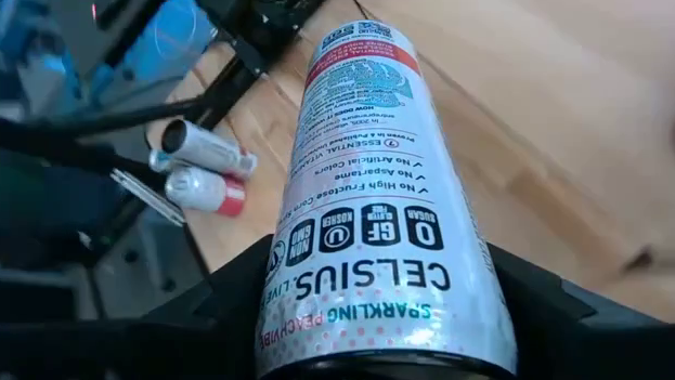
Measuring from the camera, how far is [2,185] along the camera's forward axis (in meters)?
1.429

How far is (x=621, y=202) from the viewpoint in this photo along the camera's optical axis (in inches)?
9.90

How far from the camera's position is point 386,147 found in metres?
0.087

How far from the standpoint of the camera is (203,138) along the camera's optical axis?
1.739 feet

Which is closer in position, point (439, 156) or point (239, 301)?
point (239, 301)

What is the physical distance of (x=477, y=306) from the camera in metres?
0.065

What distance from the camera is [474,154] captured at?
45.6 cm

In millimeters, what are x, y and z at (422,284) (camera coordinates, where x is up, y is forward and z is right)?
(-17, 63, 15)

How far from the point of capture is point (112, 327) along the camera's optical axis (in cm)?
3.7

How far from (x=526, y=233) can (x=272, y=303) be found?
410 mm

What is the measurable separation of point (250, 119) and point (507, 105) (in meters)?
0.487

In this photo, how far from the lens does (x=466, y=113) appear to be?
472mm

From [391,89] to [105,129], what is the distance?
640mm

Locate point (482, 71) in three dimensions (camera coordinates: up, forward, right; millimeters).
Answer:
(111, 324, 136)

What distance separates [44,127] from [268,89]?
0.356m

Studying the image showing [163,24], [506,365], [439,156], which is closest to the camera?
[506,365]

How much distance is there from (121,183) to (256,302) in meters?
0.714

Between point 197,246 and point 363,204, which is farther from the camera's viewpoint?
point 197,246

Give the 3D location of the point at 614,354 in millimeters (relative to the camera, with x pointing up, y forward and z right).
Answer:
(-25, 51, 42)

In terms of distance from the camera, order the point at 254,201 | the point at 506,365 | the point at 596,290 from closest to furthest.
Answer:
the point at 506,365
the point at 596,290
the point at 254,201

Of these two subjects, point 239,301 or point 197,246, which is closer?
point 239,301

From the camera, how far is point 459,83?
0.333 m

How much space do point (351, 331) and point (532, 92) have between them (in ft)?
1.022
